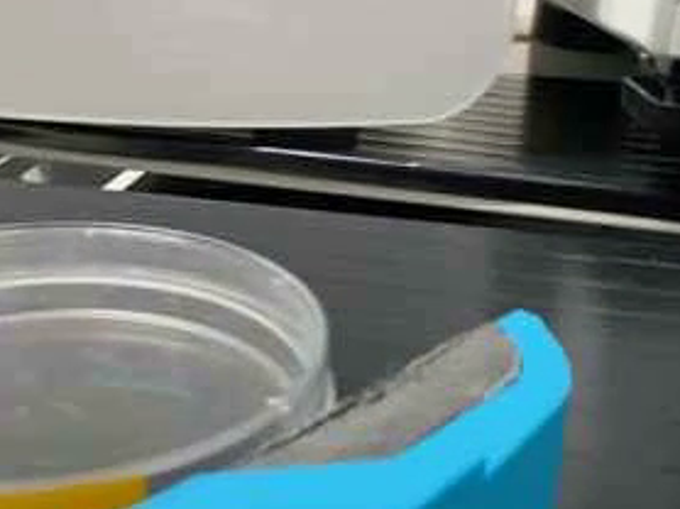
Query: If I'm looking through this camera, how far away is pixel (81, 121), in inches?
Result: 15.5 in
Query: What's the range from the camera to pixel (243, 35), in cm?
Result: 37.7 cm
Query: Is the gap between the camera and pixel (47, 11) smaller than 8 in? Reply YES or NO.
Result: NO
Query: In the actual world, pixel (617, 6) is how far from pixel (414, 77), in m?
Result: 0.072 m
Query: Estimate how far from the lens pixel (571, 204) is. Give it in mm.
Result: 381 mm
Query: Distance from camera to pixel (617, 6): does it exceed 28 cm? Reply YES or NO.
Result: YES
